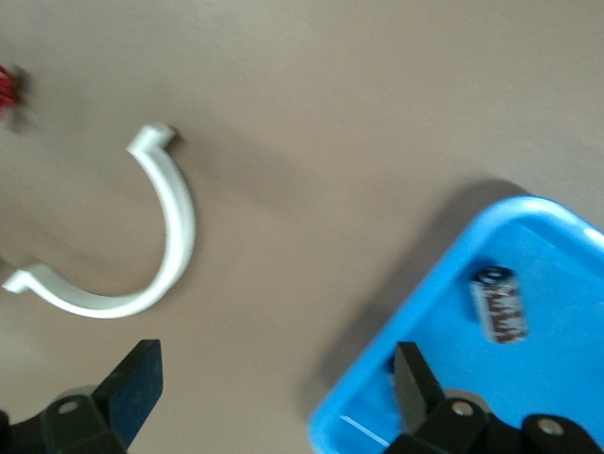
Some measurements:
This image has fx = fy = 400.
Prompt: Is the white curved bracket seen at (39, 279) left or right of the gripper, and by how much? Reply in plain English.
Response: The TCP must translate sideways to align with the white curved bracket seen at (39, 279), by 21.1 cm left.

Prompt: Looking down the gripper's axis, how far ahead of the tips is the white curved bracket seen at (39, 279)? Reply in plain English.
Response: Ignoring sideways offset, the white curved bracket seen at (39, 279) is ahead of the fingertips along the gripper's pointing direction by 16.5 cm.

